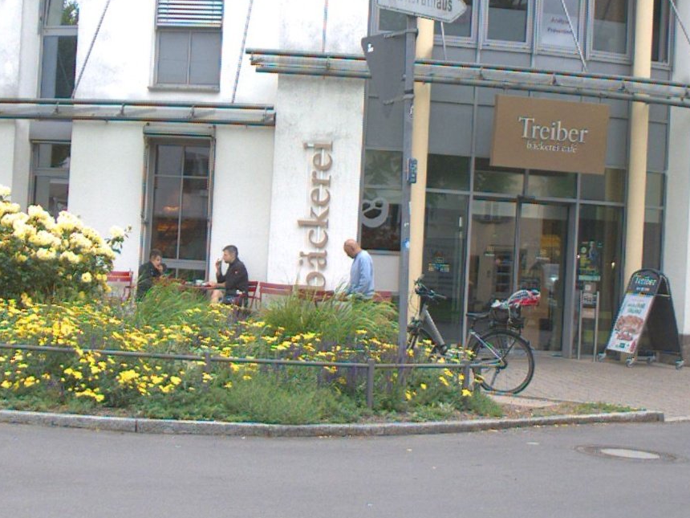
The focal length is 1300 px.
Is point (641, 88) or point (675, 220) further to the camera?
point (675, 220)

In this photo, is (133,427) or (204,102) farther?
(204,102)

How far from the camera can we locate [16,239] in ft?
40.6

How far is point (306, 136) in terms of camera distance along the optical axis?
19.0 m

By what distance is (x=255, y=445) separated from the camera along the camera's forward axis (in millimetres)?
8973

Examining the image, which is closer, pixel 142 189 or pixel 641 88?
pixel 641 88

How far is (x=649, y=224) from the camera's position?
2157cm

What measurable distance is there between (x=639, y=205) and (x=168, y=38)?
7644 millimetres

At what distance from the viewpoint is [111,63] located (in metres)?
19.7

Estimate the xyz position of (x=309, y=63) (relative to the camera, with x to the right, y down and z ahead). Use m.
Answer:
(-0.49, -2.57, 17.89)

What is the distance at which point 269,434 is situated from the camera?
31.0 feet

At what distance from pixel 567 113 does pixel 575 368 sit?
3.74 meters

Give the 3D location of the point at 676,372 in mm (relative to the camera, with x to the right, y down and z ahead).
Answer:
(4615, 1497, 18508)

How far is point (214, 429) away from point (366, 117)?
10214mm

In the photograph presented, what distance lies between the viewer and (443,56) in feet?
64.6

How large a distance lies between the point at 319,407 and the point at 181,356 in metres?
1.21

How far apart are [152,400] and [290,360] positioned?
4.36ft

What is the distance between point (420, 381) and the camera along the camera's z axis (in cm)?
1225

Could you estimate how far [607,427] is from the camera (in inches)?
454

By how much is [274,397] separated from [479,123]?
10616 mm

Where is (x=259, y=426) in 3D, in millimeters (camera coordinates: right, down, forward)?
(-634, 1179, 9605)

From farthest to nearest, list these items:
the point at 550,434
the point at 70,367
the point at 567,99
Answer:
the point at 567,99
the point at 550,434
the point at 70,367

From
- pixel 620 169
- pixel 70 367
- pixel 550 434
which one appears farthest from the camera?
pixel 620 169
